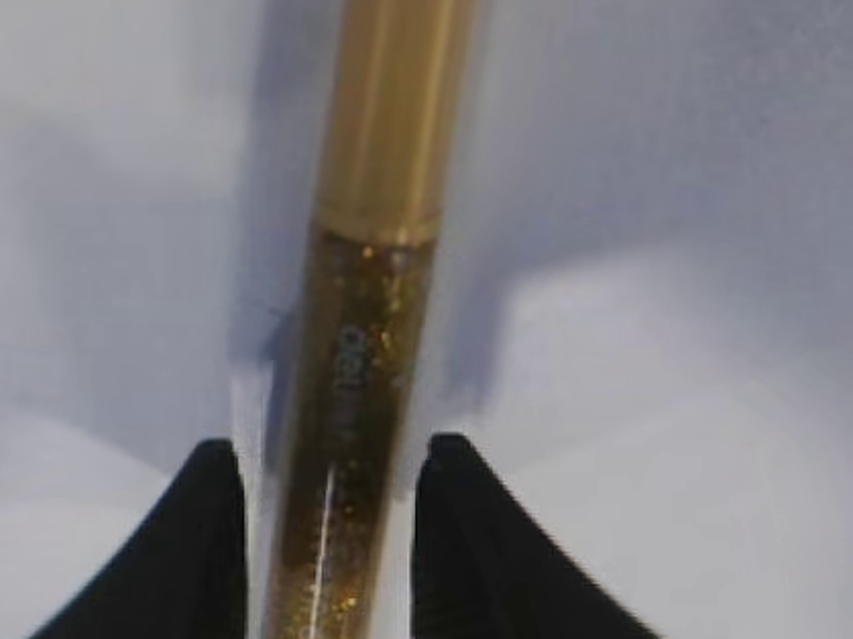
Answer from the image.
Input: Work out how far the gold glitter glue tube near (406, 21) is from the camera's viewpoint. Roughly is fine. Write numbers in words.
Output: Ten centimetres
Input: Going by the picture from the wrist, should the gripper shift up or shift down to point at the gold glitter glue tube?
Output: Up
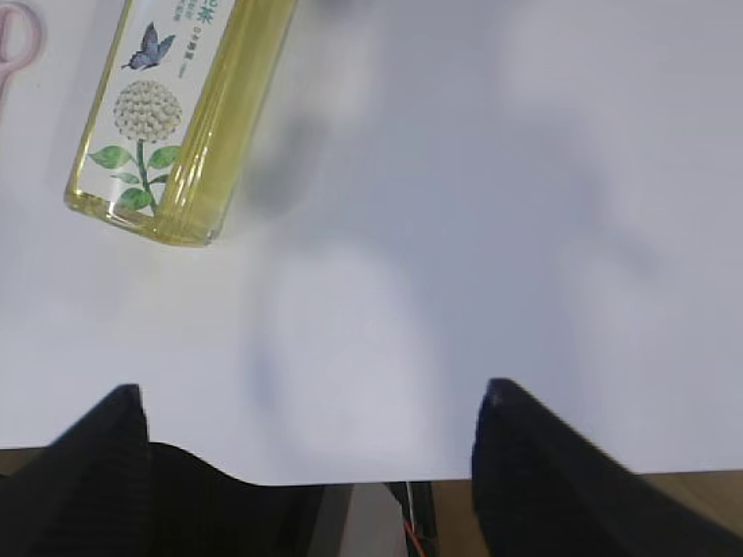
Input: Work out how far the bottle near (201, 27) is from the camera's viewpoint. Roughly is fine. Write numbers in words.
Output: Twenty-seven centimetres
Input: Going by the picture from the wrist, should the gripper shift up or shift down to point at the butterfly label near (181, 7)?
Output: Up
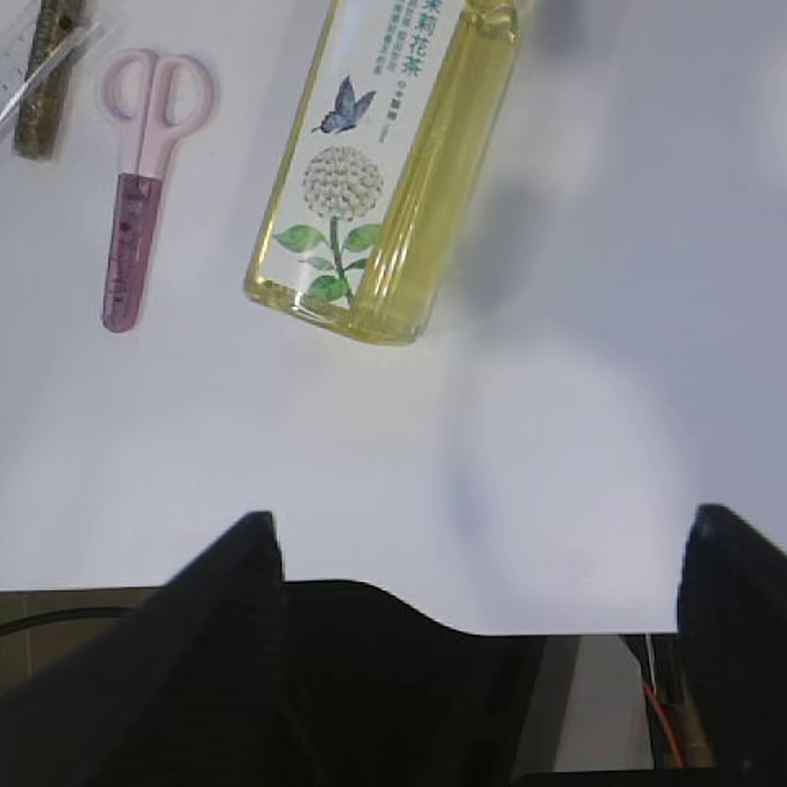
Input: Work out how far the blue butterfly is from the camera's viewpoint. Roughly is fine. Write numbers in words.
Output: Twenty-seven centimetres
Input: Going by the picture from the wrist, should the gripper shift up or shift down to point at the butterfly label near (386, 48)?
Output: Up
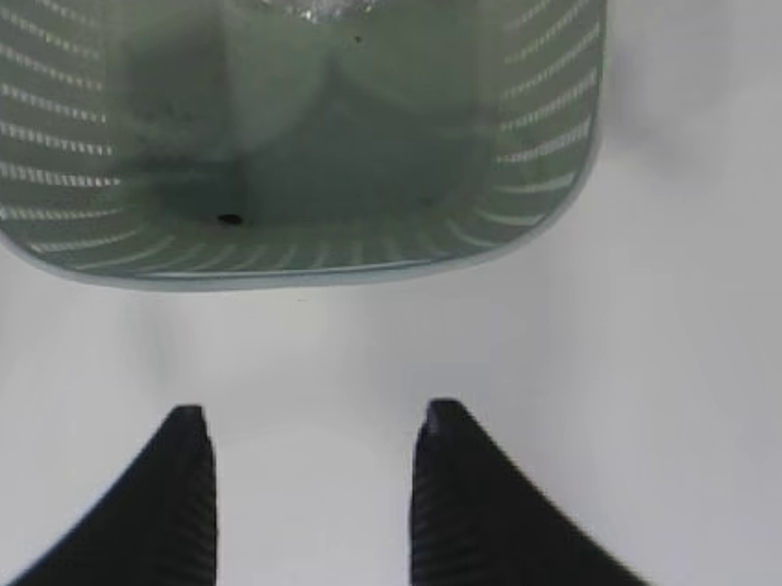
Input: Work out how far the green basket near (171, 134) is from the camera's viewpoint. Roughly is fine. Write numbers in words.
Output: Thirty centimetres
